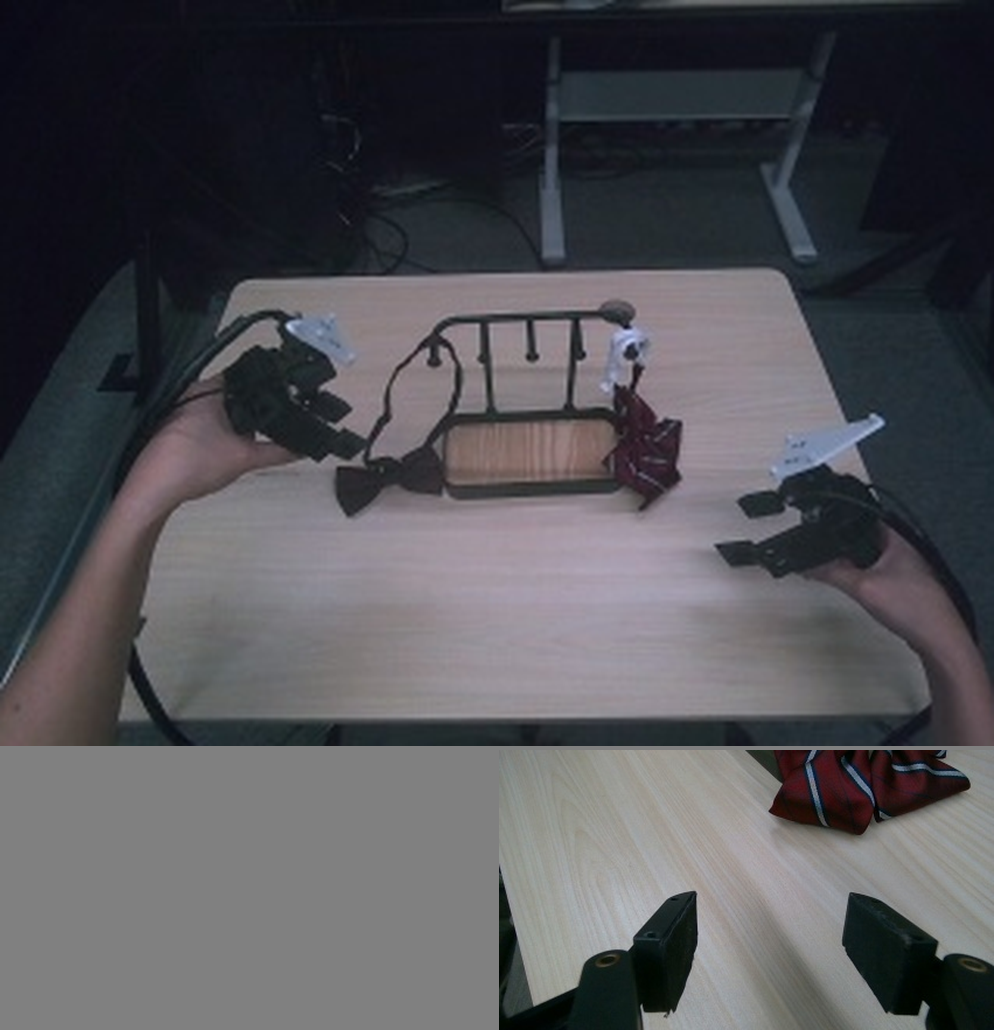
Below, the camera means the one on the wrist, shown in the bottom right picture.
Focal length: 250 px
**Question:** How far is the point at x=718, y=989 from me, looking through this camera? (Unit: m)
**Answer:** 0.152m from the camera.

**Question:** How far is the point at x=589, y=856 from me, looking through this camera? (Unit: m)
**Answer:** 0.201m from the camera.

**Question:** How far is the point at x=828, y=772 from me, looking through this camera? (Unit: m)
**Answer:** 0.160m from the camera.

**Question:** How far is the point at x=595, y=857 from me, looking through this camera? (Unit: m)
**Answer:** 0.200m from the camera.

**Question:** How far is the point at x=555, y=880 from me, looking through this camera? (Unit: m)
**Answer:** 0.198m from the camera.

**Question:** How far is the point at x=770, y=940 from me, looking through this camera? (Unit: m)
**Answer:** 0.159m from the camera.

